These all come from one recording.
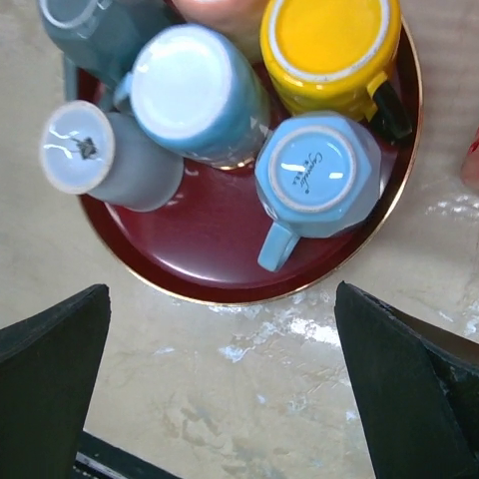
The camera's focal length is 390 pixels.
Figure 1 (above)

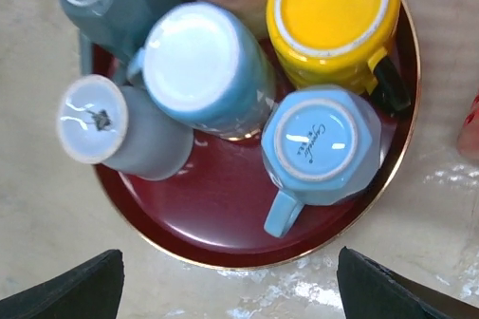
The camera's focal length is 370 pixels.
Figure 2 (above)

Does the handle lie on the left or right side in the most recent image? right
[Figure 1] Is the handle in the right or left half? right
